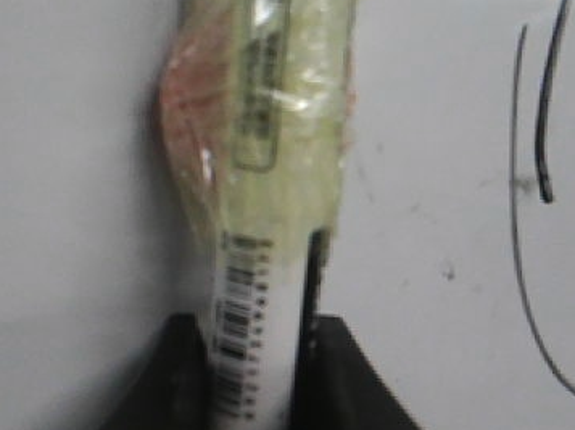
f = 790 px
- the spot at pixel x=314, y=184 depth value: 3.9 inches
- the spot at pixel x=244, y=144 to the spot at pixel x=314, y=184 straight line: 0.4 inches
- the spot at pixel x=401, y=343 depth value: 5.8 inches
